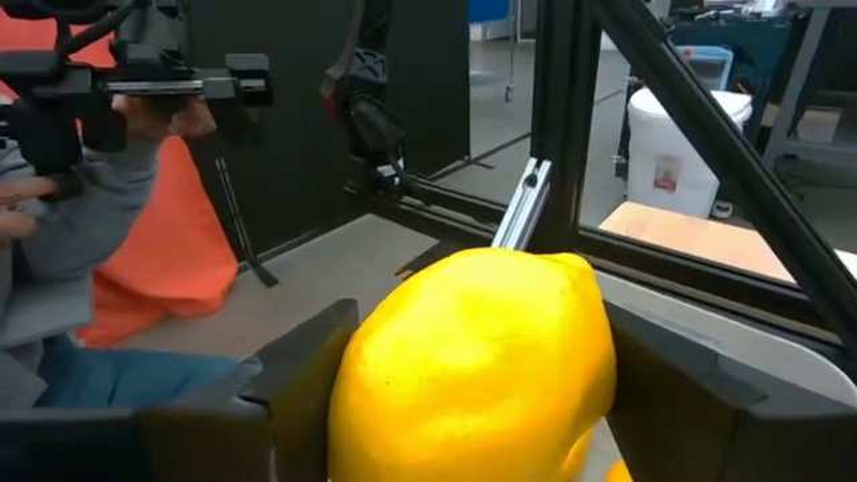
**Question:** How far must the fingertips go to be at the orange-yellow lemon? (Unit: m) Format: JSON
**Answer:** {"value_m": 0.038}

